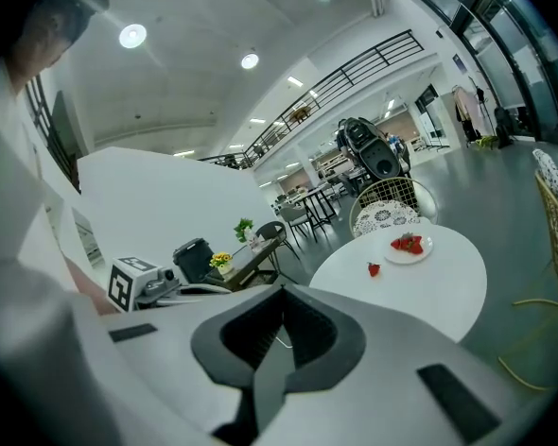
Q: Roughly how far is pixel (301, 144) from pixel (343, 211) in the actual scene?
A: 3138 mm.
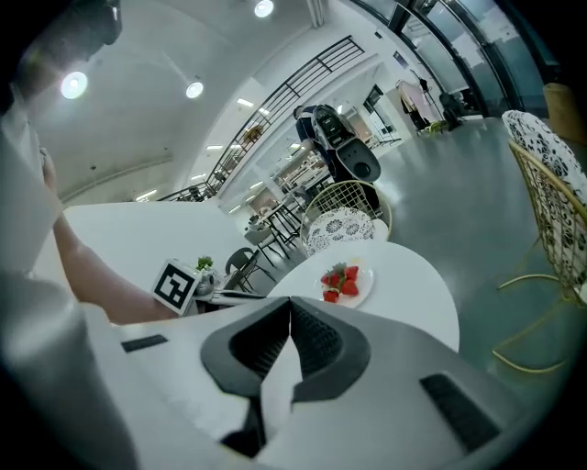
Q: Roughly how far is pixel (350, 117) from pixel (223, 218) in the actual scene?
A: 6317 mm.
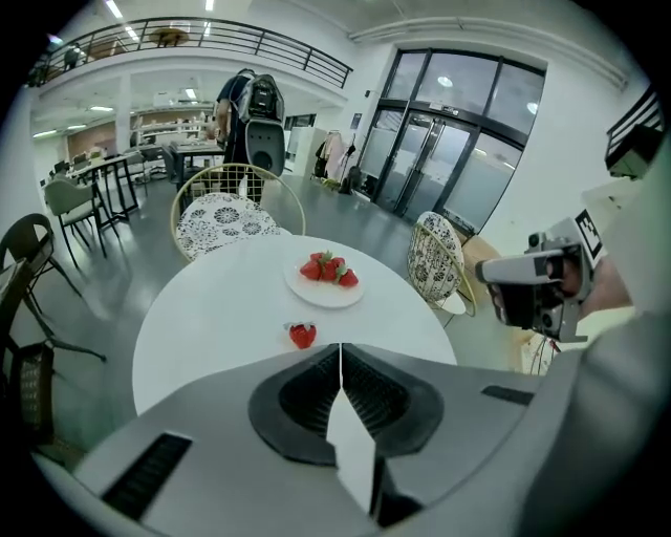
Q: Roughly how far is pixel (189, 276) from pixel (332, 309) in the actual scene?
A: 243 mm.
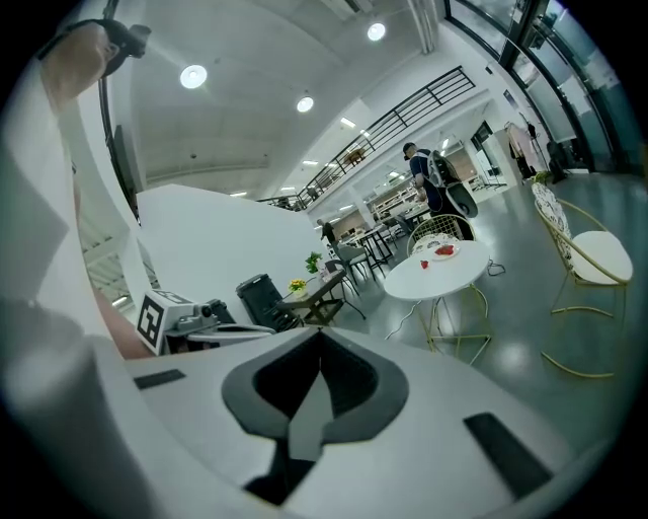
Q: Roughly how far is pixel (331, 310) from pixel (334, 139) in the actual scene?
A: 5941 mm.
